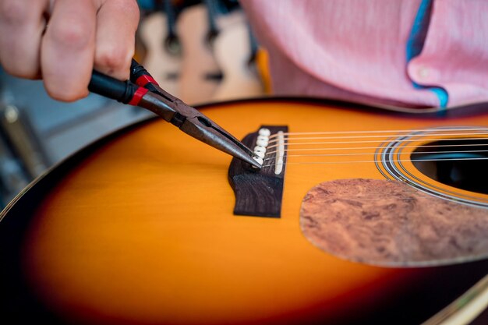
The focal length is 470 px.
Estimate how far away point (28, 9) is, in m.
0.30
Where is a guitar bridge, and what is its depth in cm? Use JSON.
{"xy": [263, 179], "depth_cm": 38.2}
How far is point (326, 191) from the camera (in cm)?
36.6
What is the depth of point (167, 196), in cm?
37.3
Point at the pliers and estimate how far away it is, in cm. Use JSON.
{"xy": [169, 109], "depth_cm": 36.4}
